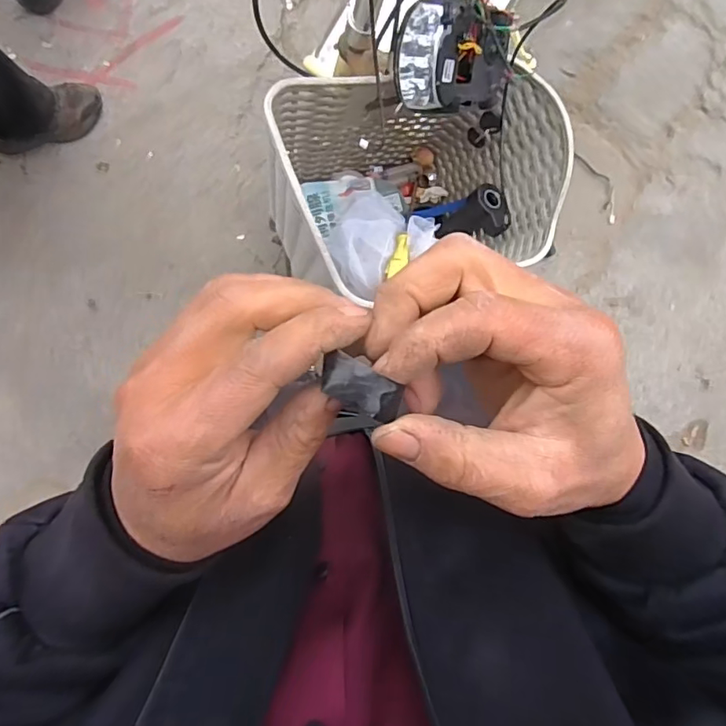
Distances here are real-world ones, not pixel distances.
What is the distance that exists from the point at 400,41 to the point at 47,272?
3.702 ft

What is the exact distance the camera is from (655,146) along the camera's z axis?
138.4 centimetres

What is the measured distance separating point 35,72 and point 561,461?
1.458 m

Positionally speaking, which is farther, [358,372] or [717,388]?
[717,388]

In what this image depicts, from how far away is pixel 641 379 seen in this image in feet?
4.800

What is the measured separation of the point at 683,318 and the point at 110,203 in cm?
154.2

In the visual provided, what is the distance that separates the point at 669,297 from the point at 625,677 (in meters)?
1.444

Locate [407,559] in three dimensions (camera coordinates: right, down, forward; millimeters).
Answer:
(23, 101, 269)

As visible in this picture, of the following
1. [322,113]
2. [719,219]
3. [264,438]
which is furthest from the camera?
[719,219]

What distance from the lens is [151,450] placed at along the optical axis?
0.561ft

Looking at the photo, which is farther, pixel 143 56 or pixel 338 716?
pixel 143 56

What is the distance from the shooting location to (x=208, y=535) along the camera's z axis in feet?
0.660

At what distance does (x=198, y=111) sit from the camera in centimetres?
127.6

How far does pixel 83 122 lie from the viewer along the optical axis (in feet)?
3.911

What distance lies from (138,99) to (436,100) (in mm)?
972

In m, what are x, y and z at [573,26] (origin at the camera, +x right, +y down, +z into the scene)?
(0.526, -0.840, 1.304)

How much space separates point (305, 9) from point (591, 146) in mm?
793

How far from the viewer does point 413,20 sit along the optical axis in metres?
0.524

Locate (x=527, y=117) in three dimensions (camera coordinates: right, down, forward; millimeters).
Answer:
(205, -306, 651)

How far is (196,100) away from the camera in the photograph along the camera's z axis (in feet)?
4.178

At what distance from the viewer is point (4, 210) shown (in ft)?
4.049

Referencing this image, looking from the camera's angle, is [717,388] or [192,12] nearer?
[192,12]

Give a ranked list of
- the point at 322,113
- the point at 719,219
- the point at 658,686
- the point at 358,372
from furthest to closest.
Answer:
the point at 719,219 → the point at 322,113 → the point at 658,686 → the point at 358,372
